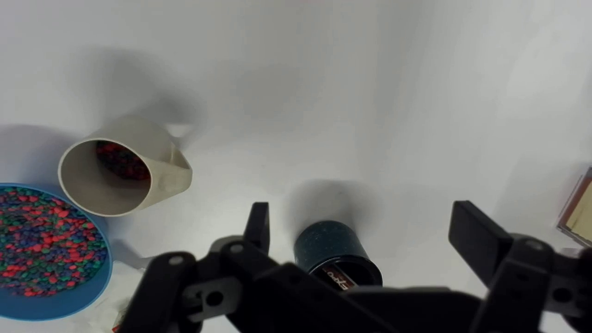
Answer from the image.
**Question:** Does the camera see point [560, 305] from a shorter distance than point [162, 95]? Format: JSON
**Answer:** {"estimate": true}

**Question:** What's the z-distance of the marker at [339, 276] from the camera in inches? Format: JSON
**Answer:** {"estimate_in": 16.9}

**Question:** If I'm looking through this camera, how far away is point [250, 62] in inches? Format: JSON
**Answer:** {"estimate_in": 15.2}

